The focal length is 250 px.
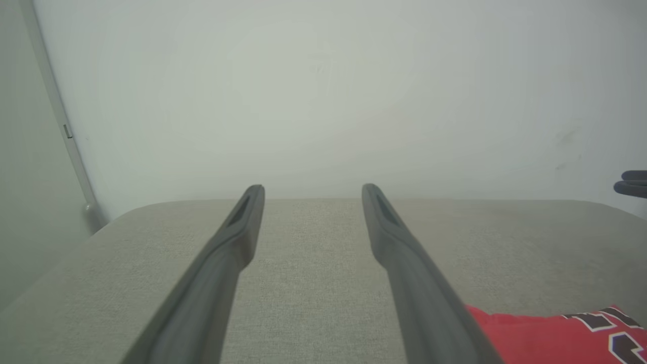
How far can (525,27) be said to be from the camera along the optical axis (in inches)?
22.75

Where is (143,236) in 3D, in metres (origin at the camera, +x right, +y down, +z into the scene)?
(-0.283, 0.100, 0.383)

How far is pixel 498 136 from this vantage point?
2.240 ft

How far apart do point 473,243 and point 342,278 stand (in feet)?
0.716

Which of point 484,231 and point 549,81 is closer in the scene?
point 484,231

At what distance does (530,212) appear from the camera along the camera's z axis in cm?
47.7

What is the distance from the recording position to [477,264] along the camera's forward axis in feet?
1.085

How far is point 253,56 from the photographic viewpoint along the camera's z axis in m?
0.583

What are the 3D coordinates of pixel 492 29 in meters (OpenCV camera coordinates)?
(0.405, -0.346, 0.578)

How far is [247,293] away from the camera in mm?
281

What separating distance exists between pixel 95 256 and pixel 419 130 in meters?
0.710

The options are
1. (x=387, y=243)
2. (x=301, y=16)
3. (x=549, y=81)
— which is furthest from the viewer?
(x=549, y=81)

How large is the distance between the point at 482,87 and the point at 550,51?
0.190m

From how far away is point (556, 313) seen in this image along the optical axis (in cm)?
26.1

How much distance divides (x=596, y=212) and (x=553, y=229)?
181 mm

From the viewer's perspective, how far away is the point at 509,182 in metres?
0.740

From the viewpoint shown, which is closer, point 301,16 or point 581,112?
point 301,16
